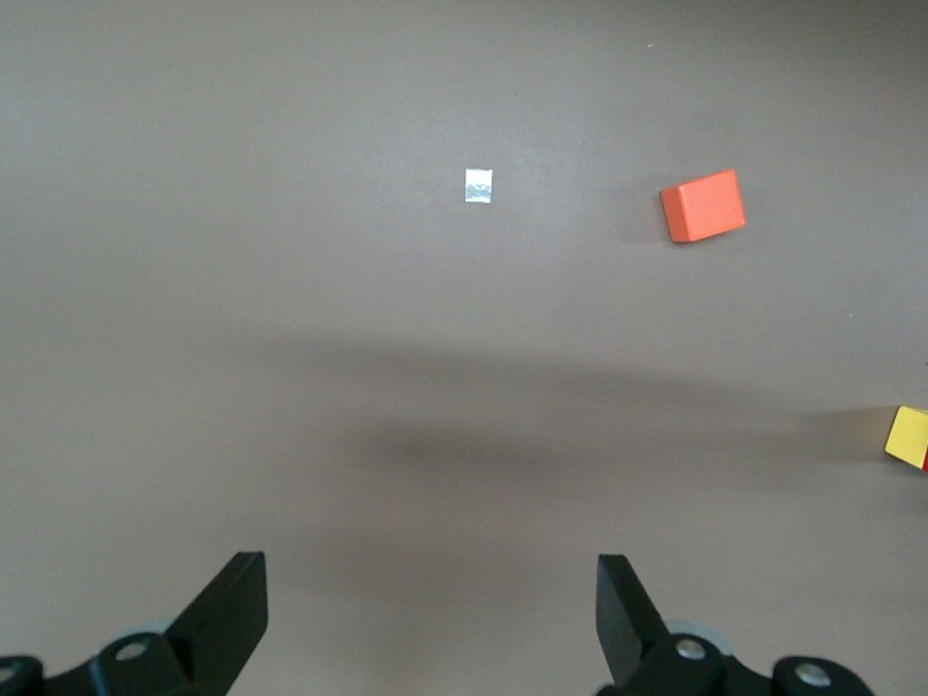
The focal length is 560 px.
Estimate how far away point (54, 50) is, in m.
0.503
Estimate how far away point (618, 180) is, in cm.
51.8
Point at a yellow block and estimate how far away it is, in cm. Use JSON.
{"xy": [906, 442], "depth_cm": 53.5}
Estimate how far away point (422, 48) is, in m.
0.499
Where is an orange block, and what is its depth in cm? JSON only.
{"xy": [703, 206], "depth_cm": 46.9}
